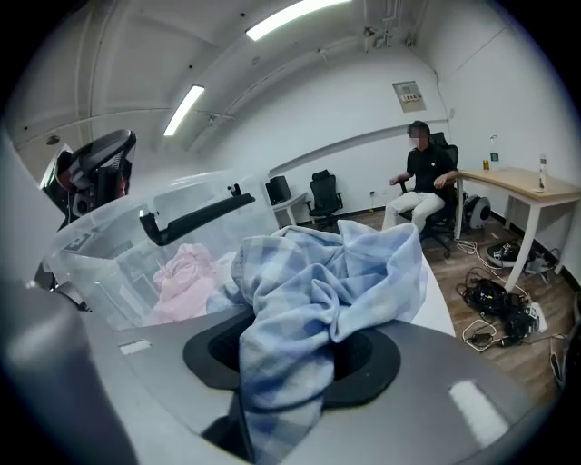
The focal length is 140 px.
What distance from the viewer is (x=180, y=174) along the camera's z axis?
2.806 meters

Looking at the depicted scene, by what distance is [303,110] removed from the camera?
196.0 centimetres

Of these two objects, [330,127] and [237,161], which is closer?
[330,127]

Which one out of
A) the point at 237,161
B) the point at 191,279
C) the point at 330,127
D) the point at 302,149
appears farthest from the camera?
the point at 237,161

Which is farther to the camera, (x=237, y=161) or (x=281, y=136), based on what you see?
(x=237, y=161)

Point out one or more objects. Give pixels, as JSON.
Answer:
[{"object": "seated person", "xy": [423, 177]}]

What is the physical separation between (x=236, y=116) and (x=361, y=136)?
2.715m

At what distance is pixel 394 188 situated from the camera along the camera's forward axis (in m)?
2.055

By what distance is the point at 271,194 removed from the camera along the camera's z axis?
8.362 ft

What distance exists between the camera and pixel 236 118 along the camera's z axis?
8.034 ft

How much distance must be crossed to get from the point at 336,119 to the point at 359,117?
0.398 meters

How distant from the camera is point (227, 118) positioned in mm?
2410

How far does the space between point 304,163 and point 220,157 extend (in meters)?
2.338

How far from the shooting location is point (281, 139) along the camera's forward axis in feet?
7.842

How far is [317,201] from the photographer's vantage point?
2.517 meters

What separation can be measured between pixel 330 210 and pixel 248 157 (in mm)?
2293

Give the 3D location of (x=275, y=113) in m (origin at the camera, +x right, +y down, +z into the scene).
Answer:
(-0.303, -2.415, 2.146)

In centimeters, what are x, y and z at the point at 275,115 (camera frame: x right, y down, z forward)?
(-30.4, -236.7, 217.6)
